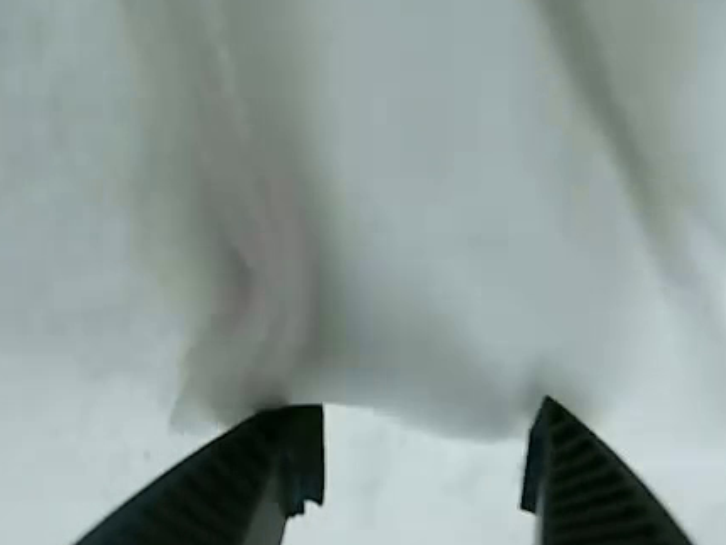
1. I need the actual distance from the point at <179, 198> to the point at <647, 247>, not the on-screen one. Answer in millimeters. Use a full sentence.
The real-world distance between the point at <179, 198> and the point at <647, 247> is approximately 73 mm.
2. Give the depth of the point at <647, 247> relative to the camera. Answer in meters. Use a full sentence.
In this image, the depth of the point at <647, 247> is roughly 0.120 m.
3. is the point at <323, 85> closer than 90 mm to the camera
no
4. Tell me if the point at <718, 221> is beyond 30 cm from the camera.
no
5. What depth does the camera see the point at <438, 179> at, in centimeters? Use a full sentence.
The z-distance from the camera to the point at <438, 179> is 11.6 cm.
